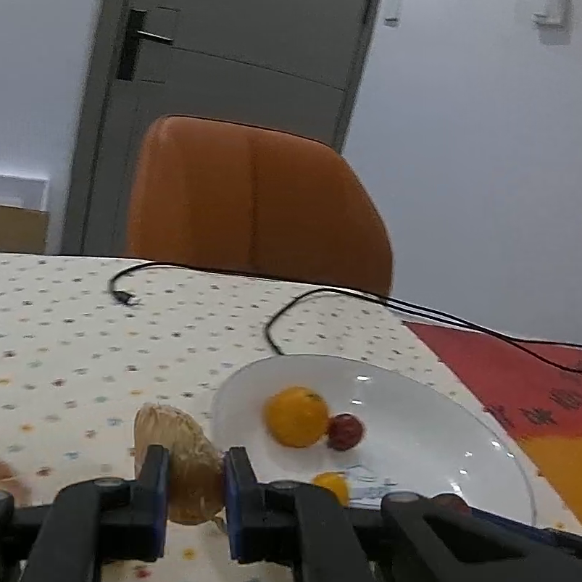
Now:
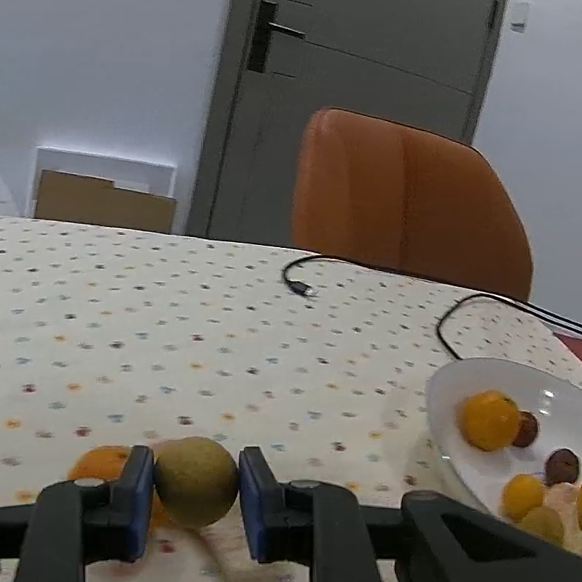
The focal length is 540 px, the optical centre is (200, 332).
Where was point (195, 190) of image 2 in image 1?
[67, 202]
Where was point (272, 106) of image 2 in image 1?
[141, 113]
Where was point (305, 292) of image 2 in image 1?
[128, 301]
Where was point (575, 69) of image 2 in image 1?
[447, 60]
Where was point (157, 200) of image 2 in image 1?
[30, 214]
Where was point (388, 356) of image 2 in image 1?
[205, 359]
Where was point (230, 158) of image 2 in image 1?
[101, 168]
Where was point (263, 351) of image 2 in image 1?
[73, 363]
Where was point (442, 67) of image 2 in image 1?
[313, 65]
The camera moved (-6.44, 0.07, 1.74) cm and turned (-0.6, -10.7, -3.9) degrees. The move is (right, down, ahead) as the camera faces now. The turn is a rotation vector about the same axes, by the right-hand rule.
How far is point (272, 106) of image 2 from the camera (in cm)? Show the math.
Same point in image 1: (141, 113)
Lens distortion: too large to triangulate
Depth: about 158.1 cm
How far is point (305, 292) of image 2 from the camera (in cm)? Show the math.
Same point in image 1: (128, 301)
Lens distortion: small
Corrected for the turn = (128, 301) rotated by (0.6, 10.7, 3.9) degrees = (232, 294)
Shift in x = 232 - 305 = -73 px
Pixels from centre = 232 - 200 = 32 px
Depth = (focal length * move right - pixels from centre * move ahead) / shift = (540 * (-6.44) - 32 * 1.74) / (-73) = (-3477.6 - 55.68) / (-73) = -3533.28 / (-73) = 48.4 cm
